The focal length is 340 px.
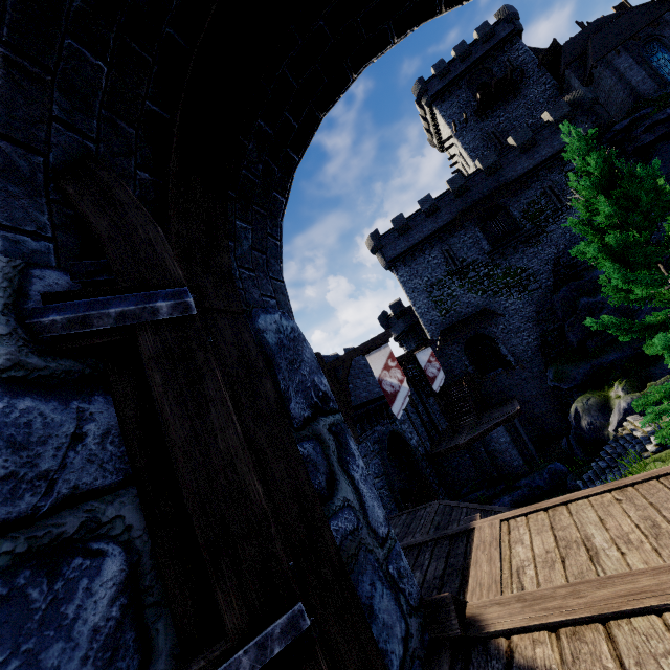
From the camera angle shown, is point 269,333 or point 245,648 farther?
point 269,333

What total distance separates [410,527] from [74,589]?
479 inches

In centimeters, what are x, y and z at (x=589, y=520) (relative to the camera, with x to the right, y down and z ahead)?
(256, 187, 337)

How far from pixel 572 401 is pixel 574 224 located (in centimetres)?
2275

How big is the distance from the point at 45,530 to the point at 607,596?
2.41 m

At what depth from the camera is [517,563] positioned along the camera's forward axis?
10.6 feet

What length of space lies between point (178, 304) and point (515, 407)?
26.0 metres

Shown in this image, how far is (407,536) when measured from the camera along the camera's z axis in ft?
34.3

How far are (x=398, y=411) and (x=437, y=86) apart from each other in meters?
40.6

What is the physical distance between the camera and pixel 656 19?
987 inches

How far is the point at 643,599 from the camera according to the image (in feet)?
5.19

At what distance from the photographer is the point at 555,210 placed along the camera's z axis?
27828 millimetres

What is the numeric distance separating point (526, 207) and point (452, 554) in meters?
32.0

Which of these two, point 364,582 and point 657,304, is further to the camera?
point 657,304

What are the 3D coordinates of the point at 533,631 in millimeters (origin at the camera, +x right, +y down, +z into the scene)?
(1018, 1524, 1720)

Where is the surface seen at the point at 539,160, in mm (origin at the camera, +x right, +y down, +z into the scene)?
(17183, -14634, 28125)

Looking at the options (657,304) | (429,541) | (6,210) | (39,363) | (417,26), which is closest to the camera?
(39,363)

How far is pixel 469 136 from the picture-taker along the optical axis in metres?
36.4

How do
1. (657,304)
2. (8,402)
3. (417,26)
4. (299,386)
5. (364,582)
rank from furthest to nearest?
1. (657,304)
2. (417,26)
3. (299,386)
4. (364,582)
5. (8,402)

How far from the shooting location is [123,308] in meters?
1.19

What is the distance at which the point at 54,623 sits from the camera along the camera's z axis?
30.7 inches

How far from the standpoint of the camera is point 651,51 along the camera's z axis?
25.7 meters
